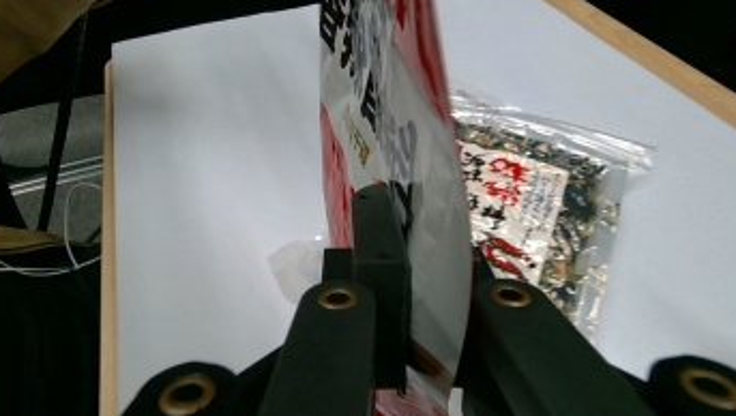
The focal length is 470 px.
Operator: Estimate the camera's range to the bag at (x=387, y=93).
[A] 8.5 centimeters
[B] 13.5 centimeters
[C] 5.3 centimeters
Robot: A
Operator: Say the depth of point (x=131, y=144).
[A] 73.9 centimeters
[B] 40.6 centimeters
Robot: B
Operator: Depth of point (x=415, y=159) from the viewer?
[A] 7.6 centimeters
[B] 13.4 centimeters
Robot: A
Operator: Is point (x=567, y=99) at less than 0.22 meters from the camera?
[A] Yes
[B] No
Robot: B
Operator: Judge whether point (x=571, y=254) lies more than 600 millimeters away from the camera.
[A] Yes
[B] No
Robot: B
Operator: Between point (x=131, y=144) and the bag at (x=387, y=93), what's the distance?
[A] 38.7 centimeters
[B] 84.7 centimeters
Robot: A
